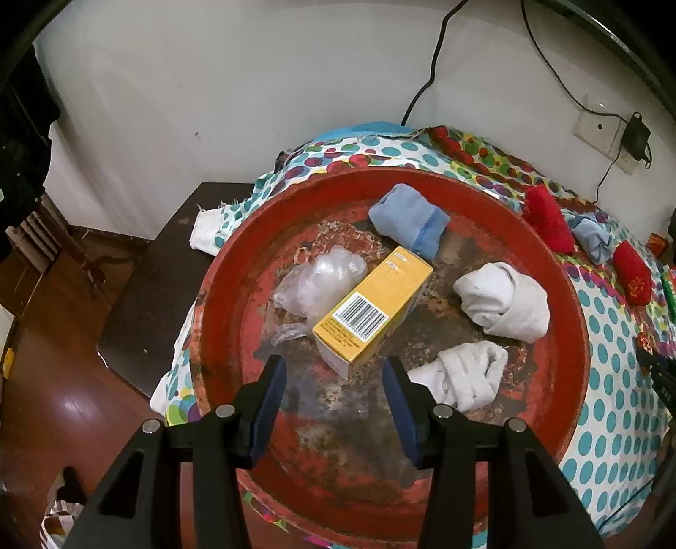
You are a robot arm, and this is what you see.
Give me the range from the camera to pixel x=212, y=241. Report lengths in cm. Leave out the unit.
43.1
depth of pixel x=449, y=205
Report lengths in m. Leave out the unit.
0.258
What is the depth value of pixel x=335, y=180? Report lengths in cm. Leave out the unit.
24.6
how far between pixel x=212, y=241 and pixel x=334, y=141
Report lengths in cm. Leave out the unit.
27.5
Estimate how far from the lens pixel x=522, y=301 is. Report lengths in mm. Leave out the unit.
156
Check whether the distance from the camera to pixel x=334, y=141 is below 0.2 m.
no
